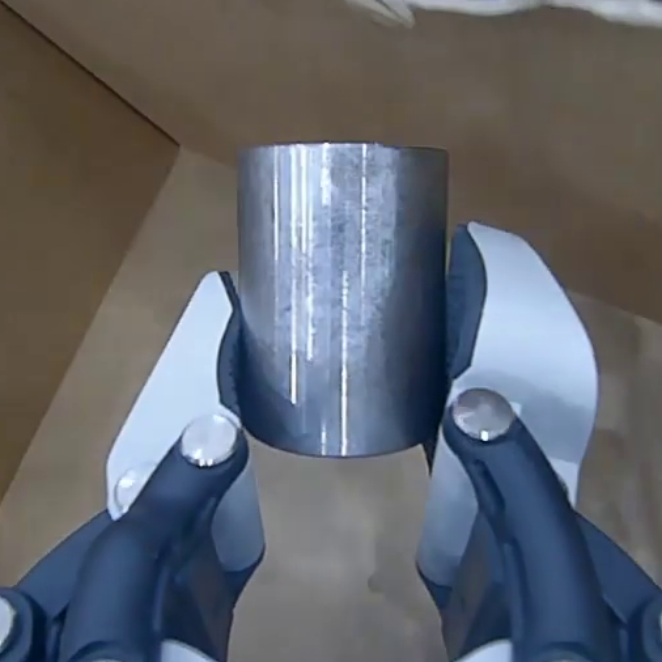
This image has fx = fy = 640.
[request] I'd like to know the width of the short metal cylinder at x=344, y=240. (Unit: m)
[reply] 0.036 meters
